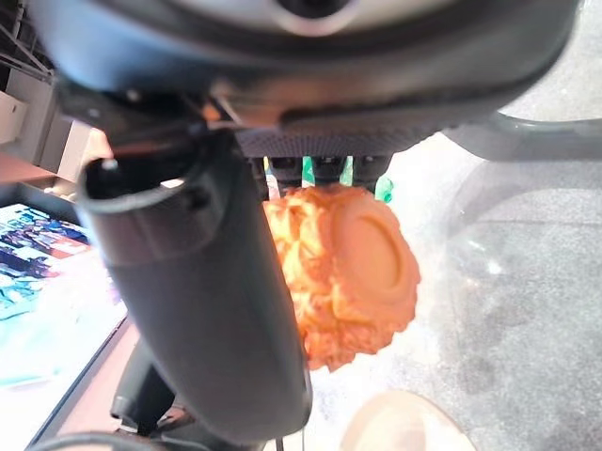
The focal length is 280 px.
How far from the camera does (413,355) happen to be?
25.00 inches

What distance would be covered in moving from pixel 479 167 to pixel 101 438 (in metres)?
0.808

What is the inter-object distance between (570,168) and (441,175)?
298 millimetres

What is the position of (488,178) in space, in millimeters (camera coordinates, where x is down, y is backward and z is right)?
(-132, -650, 434)

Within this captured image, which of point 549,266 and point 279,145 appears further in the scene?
point 549,266

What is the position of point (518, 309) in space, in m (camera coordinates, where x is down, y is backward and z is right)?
(0.127, -0.480, 0.372)

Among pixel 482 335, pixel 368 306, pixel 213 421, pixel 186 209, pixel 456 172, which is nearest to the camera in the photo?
pixel 186 209

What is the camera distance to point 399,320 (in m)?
0.106

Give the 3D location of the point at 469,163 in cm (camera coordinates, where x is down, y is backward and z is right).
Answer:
(-18.3, -71.3, 42.8)

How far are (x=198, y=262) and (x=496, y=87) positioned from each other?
0.206ft

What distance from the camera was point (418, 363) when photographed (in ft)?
2.025

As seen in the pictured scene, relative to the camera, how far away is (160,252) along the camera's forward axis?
4.6 centimetres

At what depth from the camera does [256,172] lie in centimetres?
11.1

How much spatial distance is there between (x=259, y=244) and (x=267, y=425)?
0.050 meters

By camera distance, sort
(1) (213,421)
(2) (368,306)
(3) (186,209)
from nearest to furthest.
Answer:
(3) (186,209), (1) (213,421), (2) (368,306)

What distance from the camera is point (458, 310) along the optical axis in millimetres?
579

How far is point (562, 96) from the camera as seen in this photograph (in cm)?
55.3

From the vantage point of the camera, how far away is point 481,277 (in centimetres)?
56.9

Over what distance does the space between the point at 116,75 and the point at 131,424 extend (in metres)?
0.219

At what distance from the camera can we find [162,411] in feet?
0.627

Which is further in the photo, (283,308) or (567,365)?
(567,365)

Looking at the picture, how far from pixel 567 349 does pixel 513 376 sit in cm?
8.8

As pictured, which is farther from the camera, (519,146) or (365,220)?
(519,146)
